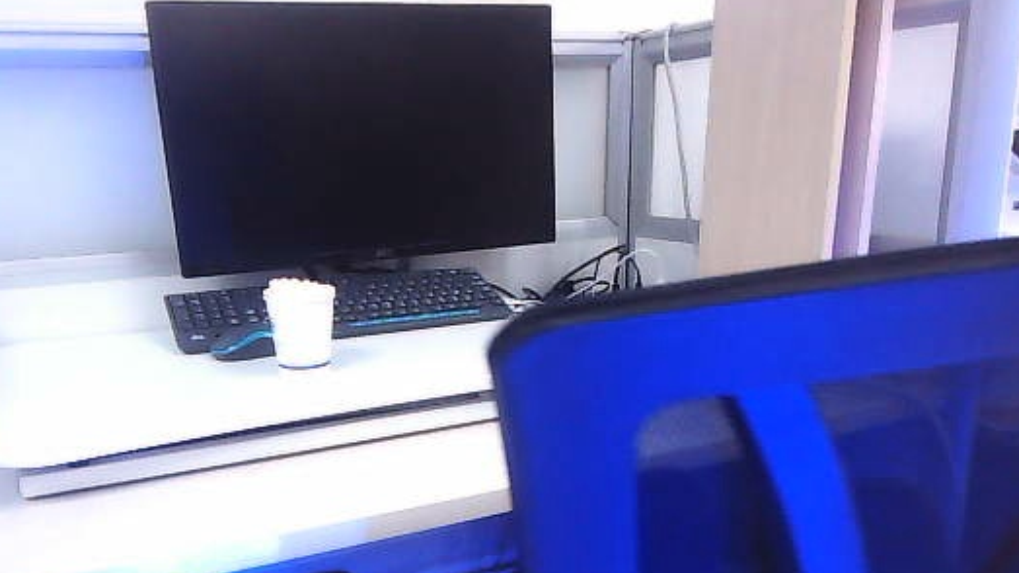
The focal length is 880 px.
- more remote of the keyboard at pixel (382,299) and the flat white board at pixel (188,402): the keyboard
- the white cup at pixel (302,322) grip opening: 70 millimetres
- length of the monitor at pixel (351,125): 538 millimetres
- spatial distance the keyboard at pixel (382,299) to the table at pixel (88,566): 600 millimetres
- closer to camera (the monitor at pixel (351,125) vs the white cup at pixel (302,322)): the white cup
